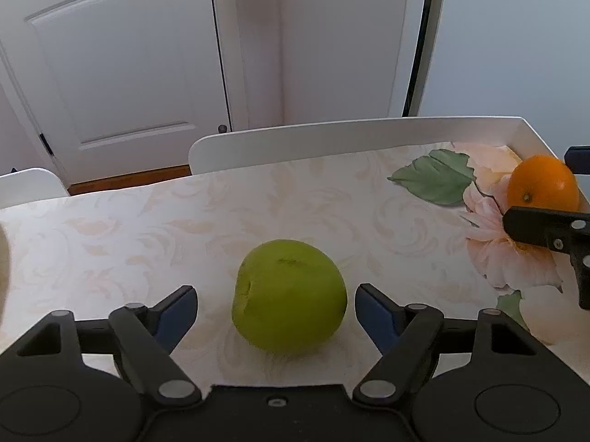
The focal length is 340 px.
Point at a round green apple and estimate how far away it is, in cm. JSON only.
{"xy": [291, 298], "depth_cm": 13.4}
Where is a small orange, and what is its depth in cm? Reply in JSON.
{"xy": [542, 183], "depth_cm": 17.3}
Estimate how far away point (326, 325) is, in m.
0.139
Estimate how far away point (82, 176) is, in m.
1.291
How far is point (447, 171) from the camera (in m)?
0.232
